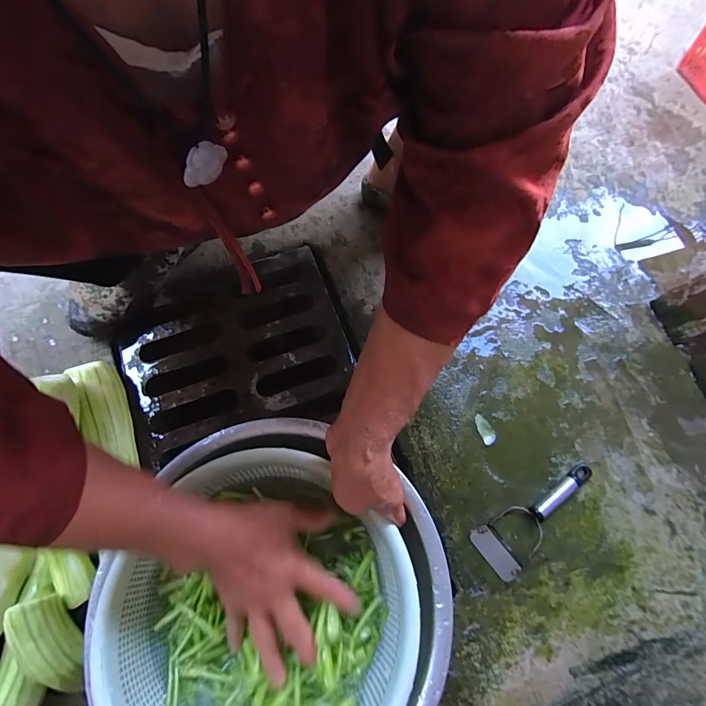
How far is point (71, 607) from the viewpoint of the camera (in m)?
0.37

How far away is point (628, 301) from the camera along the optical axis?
1.904ft

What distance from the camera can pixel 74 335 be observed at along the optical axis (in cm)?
53.3

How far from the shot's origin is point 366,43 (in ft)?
0.61

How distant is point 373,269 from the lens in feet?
1.89

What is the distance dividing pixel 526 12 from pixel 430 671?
1.467ft

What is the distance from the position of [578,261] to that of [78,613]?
2.588ft

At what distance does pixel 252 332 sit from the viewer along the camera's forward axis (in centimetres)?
53.5

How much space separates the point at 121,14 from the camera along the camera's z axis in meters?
0.17

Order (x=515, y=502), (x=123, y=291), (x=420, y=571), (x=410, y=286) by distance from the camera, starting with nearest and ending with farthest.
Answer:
(x=410, y=286) → (x=420, y=571) → (x=515, y=502) → (x=123, y=291)

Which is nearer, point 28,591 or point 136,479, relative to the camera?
point 136,479

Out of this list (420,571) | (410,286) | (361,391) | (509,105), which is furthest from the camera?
(420,571)

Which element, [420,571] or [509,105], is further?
[420,571]

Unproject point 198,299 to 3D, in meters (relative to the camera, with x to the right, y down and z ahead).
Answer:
(-0.228, -0.079, 0.558)

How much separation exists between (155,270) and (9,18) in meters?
0.41

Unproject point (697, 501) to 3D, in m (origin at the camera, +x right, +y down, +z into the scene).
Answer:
(0.430, 0.186, 0.471)

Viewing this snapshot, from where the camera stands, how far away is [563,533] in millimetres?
447

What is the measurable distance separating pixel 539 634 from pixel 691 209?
0.72m

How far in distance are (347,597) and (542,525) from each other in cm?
24.4

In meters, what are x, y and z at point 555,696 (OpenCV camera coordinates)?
(0.204, 0.347, 0.381)

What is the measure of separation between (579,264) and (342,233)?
382 millimetres

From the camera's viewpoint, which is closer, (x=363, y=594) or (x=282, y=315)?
(x=363, y=594)

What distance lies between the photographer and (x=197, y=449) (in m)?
0.39
